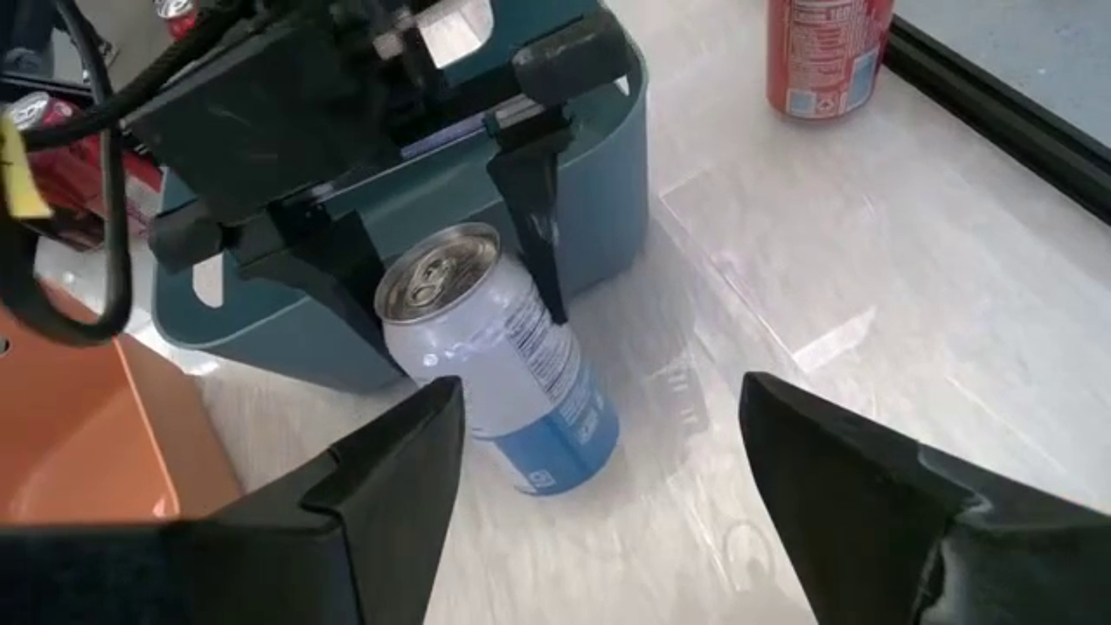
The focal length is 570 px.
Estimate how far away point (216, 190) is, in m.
0.152
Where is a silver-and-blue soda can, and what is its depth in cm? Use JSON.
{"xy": [499, 372], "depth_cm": 21.1}
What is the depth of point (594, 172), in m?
0.269
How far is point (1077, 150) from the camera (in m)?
0.298
